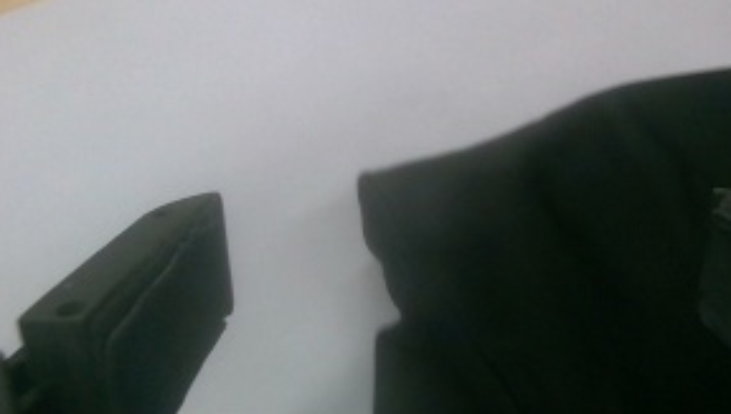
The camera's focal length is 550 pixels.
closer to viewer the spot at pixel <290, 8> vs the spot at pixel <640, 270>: the spot at pixel <640, 270>
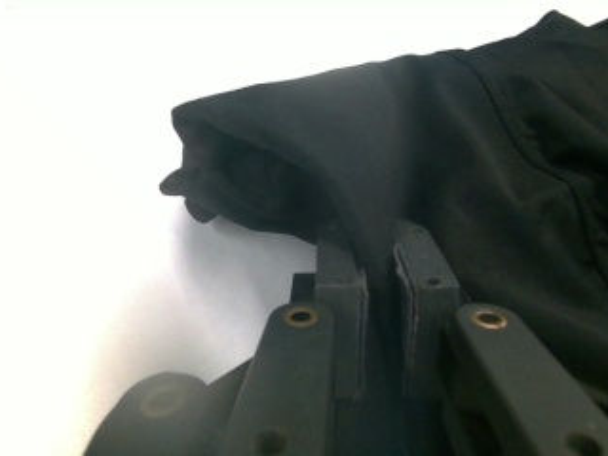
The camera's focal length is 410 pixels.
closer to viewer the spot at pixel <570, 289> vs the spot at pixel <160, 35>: the spot at pixel <570, 289>
